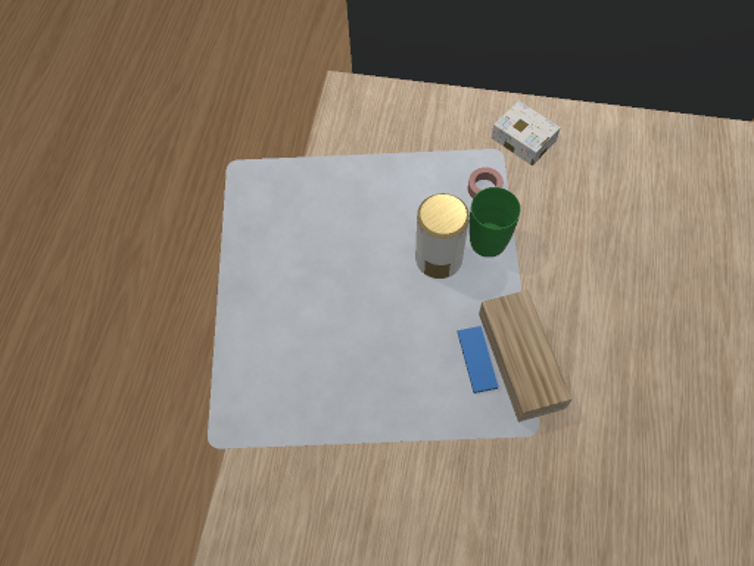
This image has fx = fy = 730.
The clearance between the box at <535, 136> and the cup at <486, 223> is 0.117 m.
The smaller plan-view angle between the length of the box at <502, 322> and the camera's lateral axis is 75°.
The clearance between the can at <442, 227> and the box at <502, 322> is 0.066 m.
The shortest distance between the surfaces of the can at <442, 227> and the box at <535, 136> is 0.179 m.
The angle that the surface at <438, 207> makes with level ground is 0°.
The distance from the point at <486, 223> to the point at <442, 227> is 0.154 m.
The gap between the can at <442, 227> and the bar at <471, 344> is 0.080 m.
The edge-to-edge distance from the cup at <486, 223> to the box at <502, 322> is 0.072 m.
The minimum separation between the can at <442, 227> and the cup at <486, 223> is 0.011 m.
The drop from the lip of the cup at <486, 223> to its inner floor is 0.083 m.
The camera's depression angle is 64°.
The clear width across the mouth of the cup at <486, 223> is 0.063 m.
